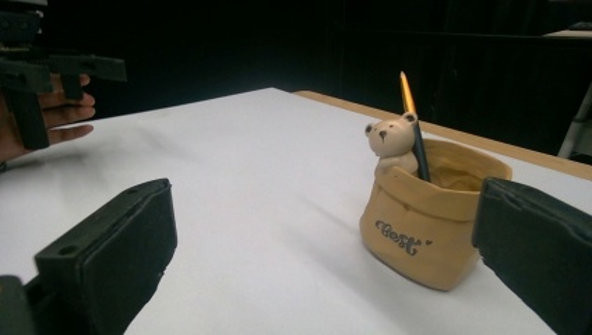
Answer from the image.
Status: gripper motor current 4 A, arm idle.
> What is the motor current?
4 A
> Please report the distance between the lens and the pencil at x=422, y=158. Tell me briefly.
Close to 19.9 cm.
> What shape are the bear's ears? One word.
Round
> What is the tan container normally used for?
It is normally used for holding pens and pencils.
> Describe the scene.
A tan holder with a small bear figure and a pencil-like item in it stands on a white table. Dark gripper jaws show at the lower left and right, and part of a hand with a black device is at the upper left. The background is mostly black.
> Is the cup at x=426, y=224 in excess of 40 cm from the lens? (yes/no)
No
